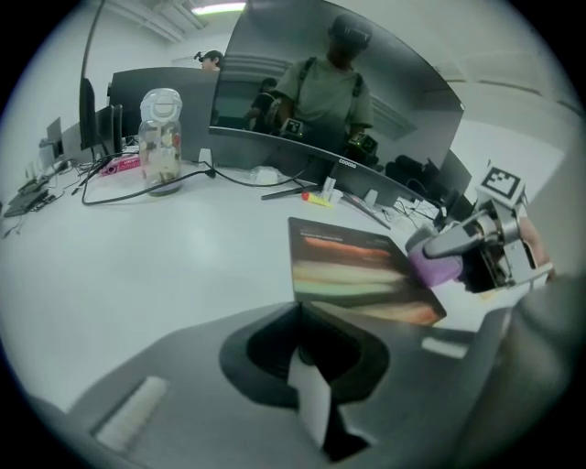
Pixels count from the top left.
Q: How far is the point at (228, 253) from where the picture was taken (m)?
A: Roughly 0.144 meters.
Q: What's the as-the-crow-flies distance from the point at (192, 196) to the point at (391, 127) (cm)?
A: Roughly 44.2 centimeters.
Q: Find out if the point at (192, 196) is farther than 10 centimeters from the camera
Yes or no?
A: Yes.
